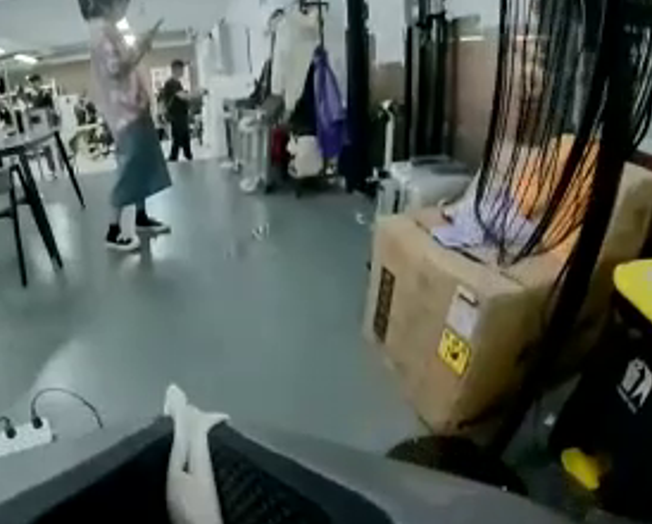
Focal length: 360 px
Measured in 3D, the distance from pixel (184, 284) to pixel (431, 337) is 114 cm.
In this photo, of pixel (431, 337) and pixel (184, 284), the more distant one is pixel (184, 284).
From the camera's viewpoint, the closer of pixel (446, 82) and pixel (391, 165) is pixel (391, 165).
